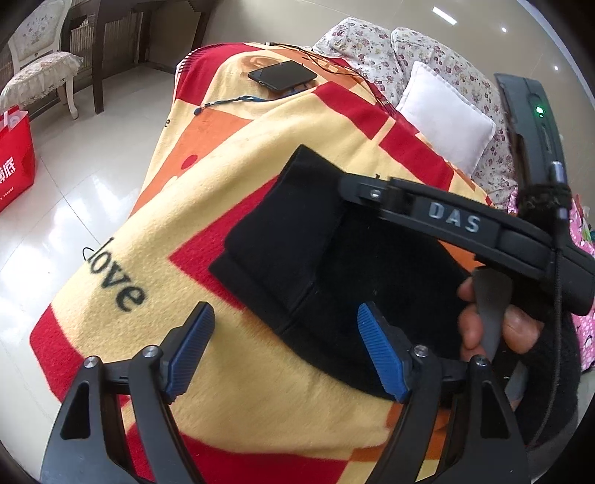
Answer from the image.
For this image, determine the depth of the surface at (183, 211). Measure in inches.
Around 5.6 inches.

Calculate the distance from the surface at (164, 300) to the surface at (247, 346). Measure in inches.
Around 2.1 inches.

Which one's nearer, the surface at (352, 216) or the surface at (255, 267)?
The surface at (255, 267).

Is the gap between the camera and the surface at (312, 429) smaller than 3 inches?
No.

